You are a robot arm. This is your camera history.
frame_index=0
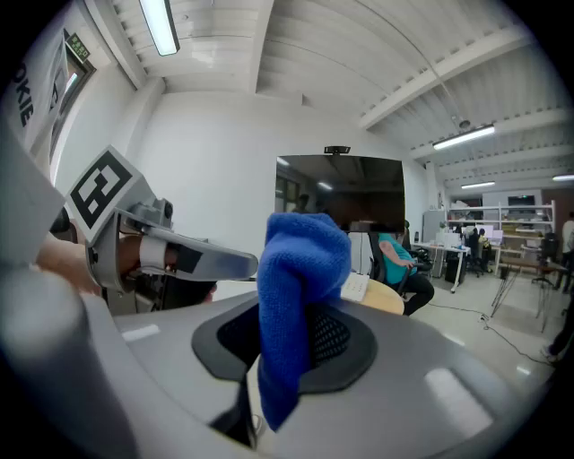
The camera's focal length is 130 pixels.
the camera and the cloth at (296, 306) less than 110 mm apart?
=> Yes
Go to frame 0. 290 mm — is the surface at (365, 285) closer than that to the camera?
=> No
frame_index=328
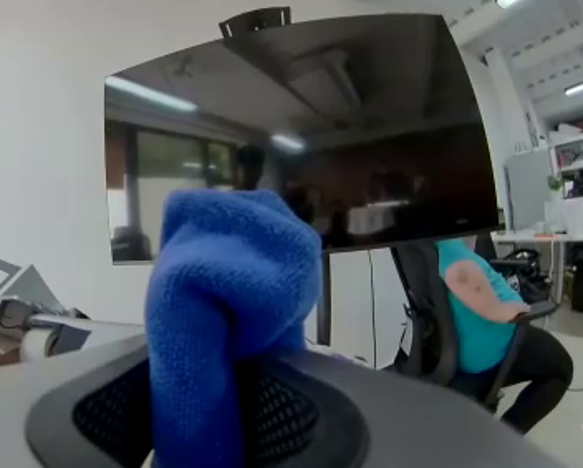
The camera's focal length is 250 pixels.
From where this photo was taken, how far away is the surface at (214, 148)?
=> 663 mm
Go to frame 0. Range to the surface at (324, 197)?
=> 1149 mm
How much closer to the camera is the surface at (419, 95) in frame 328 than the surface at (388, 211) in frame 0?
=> 367 mm
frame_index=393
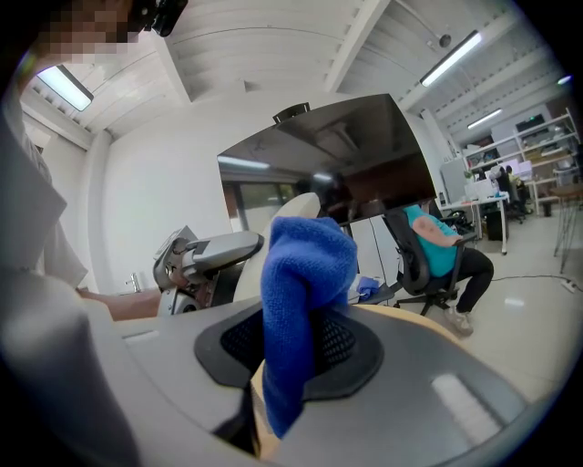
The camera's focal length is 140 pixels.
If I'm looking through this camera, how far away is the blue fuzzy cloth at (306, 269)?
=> 76 mm
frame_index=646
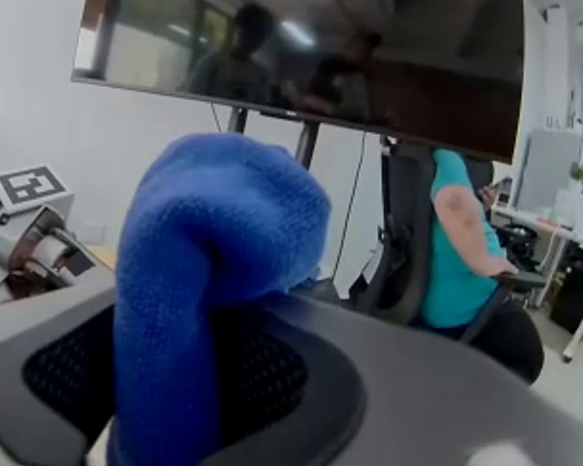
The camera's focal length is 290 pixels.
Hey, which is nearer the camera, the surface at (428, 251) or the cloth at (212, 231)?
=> The cloth at (212, 231)
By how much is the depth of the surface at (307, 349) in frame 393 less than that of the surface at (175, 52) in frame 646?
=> 476 mm
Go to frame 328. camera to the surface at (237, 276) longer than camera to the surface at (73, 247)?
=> No
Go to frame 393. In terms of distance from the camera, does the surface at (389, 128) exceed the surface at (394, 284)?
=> No
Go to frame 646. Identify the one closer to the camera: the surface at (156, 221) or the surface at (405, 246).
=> The surface at (156, 221)
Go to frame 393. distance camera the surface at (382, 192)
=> 617 mm
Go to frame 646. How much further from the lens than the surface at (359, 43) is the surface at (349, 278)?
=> 1001 mm
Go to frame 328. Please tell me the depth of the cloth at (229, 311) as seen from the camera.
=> 75 mm
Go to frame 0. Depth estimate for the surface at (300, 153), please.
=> 1582 mm
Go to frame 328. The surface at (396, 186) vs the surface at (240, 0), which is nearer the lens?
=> The surface at (396, 186)
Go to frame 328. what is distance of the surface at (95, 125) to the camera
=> 832 mm
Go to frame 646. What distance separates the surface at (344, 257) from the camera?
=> 1557 mm
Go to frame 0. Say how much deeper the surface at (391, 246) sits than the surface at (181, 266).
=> 1014 mm
